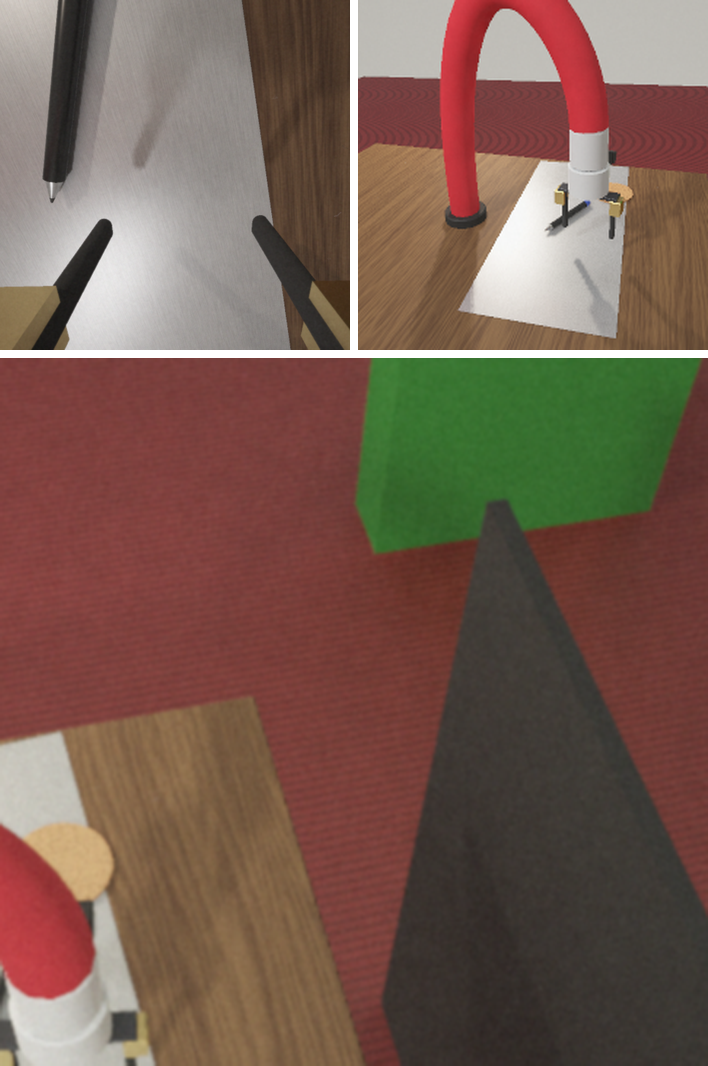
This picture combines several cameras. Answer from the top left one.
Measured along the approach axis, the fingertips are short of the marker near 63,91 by 2.3 cm.
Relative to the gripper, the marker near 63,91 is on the left.
